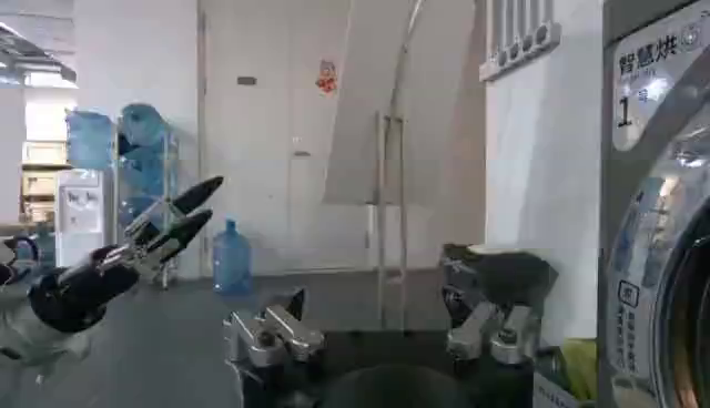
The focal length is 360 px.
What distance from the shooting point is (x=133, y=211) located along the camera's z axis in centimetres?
240.5
